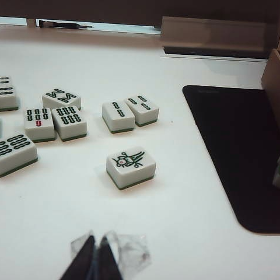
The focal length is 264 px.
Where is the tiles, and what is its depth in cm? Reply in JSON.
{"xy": [131, 167], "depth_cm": 26.5}
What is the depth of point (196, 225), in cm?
24.2
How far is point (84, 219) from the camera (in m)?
0.239
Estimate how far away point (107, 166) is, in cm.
28.1
